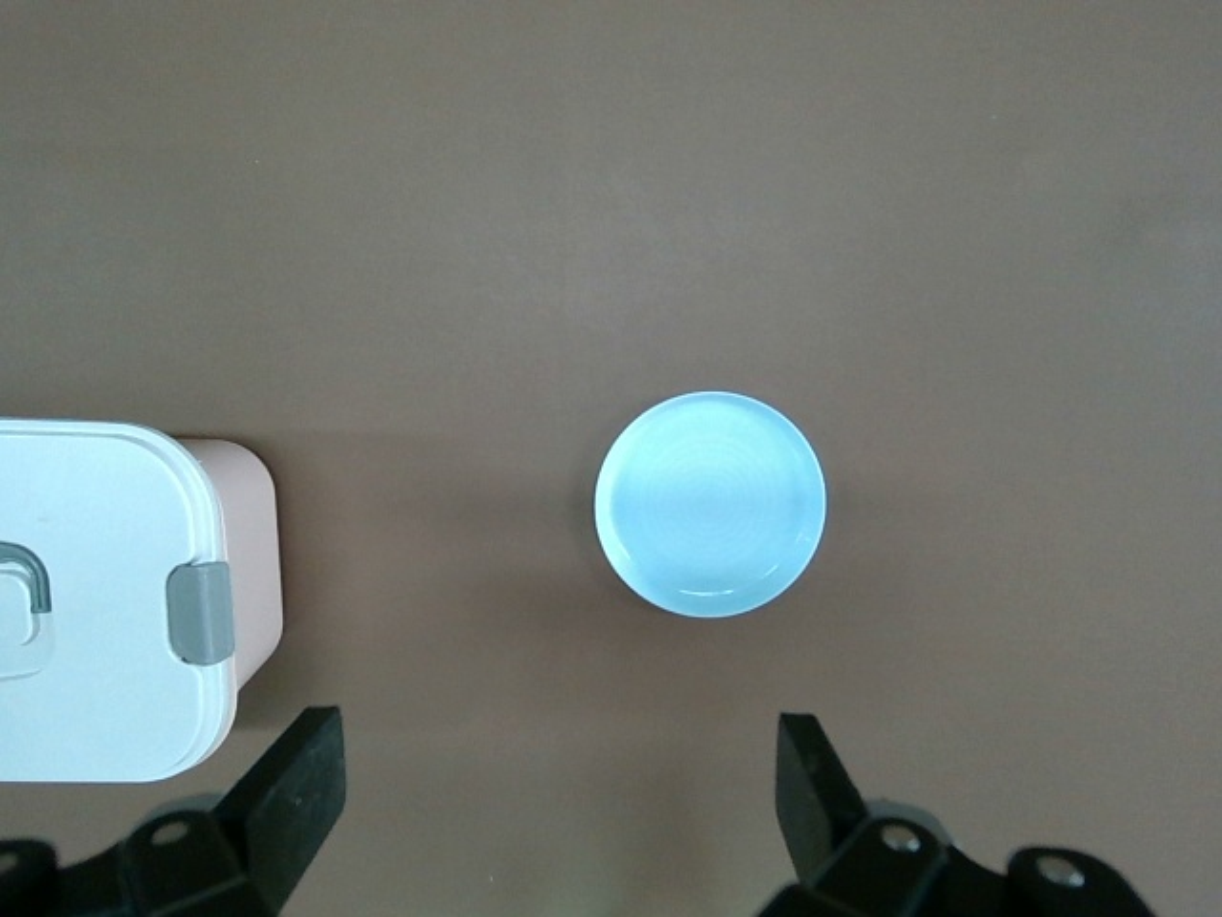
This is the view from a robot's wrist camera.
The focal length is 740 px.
estimated width of the light blue plate at pixel 711,495: 18 cm
